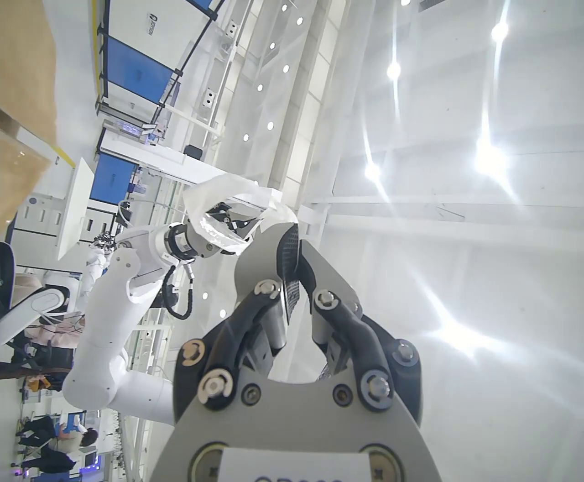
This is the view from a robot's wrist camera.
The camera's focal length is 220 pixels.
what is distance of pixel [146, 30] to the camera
Approx. 2.38 meters

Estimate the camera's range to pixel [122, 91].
Approx. 3.81 meters

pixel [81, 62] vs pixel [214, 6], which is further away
Pixel [81, 62]

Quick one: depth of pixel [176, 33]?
Approx. 2.37 meters

